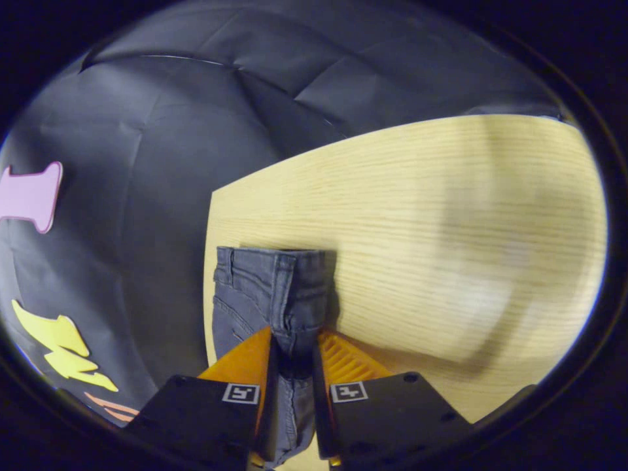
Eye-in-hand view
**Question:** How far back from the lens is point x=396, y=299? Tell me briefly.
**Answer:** Close to 9.6 cm.

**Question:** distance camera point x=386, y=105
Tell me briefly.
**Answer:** 57.1 cm, roughly.

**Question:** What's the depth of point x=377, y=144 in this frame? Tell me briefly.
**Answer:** Maybe 11.1 cm.

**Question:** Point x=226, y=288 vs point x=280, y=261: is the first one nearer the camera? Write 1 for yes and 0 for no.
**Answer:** 0

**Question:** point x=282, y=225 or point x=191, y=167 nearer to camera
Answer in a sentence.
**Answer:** Point x=282, y=225 is nearer.

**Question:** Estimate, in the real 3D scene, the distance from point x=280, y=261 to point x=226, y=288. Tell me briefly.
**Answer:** Close to 12.5 cm.

